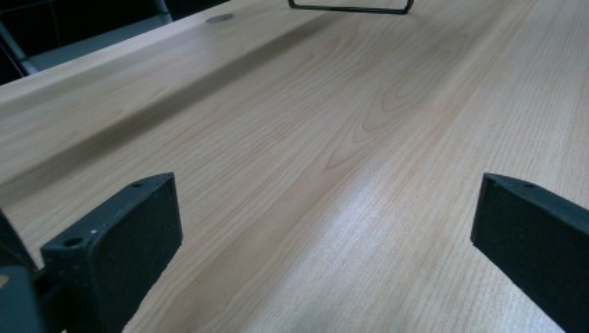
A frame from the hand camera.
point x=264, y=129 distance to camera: 22.6 centimetres
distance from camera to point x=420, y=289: 12.3 centimetres
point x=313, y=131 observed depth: 21.7 centimetres
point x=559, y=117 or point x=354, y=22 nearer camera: point x=559, y=117
